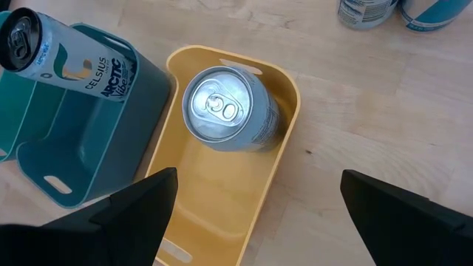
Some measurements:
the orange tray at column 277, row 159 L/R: Right
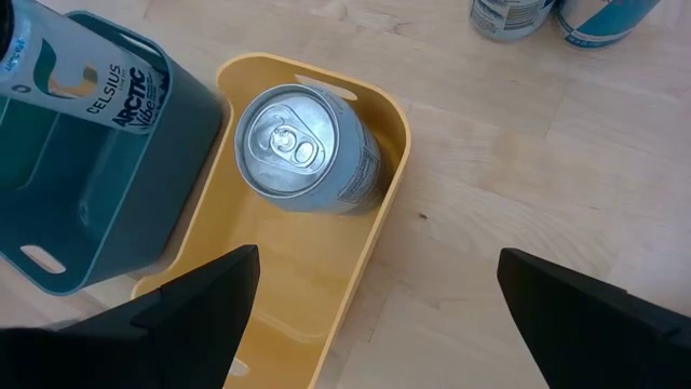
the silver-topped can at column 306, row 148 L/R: Left
